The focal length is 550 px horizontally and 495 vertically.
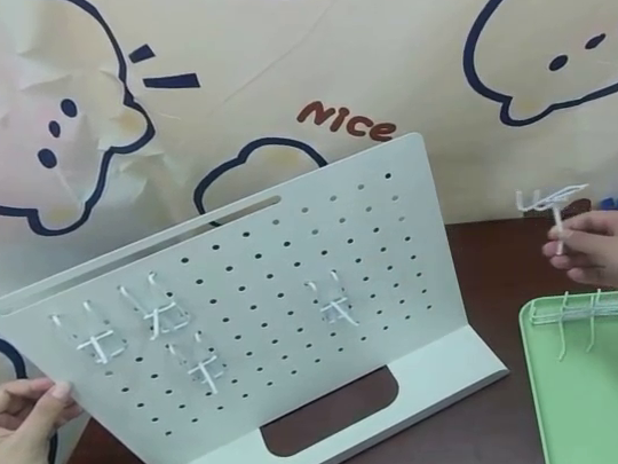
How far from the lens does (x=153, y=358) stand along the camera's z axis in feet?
1.581

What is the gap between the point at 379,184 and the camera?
18.28 inches

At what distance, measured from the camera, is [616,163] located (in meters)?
0.627

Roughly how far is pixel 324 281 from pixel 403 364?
0.156m

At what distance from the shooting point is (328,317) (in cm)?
51.9

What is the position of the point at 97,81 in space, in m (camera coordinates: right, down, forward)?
(-0.221, -0.178, 0.619)

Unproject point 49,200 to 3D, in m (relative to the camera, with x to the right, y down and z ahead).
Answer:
(-0.256, -0.035, 0.589)

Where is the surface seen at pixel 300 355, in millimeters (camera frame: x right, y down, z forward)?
(-7, 133, 535)

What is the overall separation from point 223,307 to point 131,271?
85 mm

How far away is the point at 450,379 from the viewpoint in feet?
1.774

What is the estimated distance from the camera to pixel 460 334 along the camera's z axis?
58.1 centimetres

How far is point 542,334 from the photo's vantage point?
1.798 feet

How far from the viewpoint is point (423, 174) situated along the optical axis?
18.52 inches

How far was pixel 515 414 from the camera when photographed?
1.666 feet
